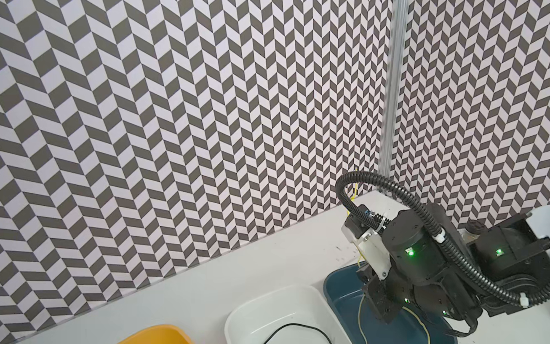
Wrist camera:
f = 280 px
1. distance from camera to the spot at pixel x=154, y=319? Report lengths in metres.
0.585 m or so.
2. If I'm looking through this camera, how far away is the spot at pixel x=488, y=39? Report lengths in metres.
I'd say 0.582 m.
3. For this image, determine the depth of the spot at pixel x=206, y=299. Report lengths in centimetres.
The camera is 62.6 cm from the spot at pixel x=206, y=299.
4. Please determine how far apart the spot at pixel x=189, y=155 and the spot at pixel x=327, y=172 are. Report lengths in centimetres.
That's roughly 37.8 cm.
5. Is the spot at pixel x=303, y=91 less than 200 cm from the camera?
yes
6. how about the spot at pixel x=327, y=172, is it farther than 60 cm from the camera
yes
